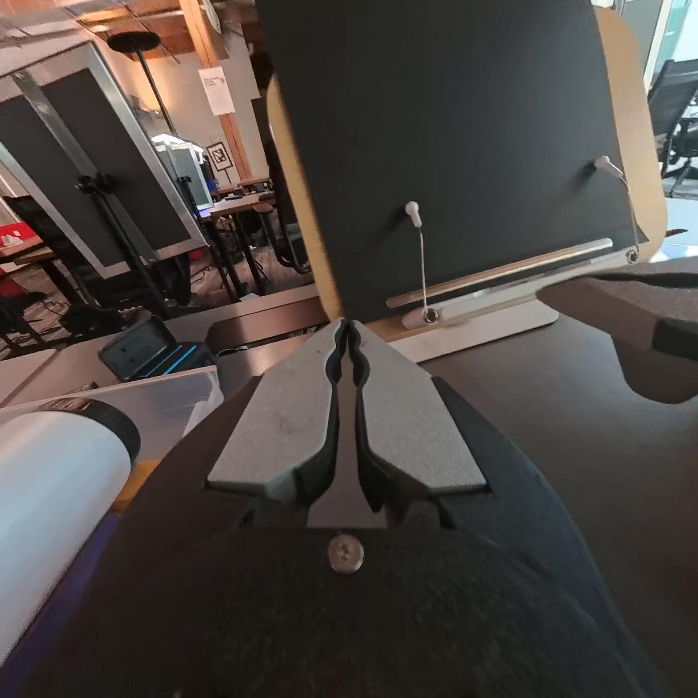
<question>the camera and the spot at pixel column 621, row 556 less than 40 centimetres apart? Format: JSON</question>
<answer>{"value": true}</answer>
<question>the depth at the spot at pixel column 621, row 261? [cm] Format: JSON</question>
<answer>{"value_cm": 25.0}</answer>
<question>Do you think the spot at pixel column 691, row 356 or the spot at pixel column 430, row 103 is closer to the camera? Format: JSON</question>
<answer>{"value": "spot at pixel column 691, row 356"}</answer>
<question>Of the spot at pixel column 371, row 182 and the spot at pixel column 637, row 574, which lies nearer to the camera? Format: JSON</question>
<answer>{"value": "spot at pixel column 637, row 574"}</answer>
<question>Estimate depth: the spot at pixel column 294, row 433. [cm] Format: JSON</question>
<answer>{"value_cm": 7.6}</answer>
